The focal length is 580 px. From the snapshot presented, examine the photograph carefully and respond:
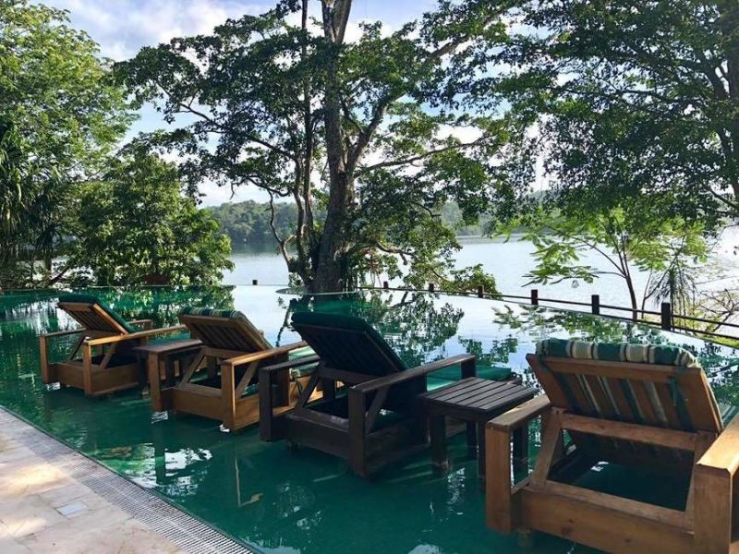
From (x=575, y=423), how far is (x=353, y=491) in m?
1.20

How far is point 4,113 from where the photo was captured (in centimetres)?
1484

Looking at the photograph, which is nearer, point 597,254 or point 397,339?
point 397,339

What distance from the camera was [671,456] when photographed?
253 centimetres

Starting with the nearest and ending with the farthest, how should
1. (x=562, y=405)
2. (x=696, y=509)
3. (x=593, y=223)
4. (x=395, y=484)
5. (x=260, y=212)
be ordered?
(x=696, y=509) → (x=562, y=405) → (x=395, y=484) → (x=593, y=223) → (x=260, y=212)

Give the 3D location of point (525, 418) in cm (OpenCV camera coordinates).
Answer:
(64, 58, 236)

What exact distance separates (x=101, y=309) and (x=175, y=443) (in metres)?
1.52

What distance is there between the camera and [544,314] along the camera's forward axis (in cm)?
926

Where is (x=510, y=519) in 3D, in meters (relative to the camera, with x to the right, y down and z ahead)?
(0.55, 0.95, 2.27)

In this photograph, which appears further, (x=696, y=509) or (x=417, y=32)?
(x=417, y=32)

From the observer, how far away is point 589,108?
292 inches

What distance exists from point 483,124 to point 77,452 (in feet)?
38.7

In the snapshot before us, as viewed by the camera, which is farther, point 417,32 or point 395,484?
point 417,32

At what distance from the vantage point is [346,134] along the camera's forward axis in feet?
47.6

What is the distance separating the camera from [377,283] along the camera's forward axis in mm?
16297

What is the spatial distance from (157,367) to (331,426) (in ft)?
5.13

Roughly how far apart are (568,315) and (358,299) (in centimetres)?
423

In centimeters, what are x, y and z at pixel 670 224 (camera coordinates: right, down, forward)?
(498, -86, 952)

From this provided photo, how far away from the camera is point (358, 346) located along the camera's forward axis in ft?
10.4

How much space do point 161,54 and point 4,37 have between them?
821cm

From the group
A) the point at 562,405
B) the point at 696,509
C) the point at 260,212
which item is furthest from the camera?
the point at 260,212

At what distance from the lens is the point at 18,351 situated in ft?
23.0

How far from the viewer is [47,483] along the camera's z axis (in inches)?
119
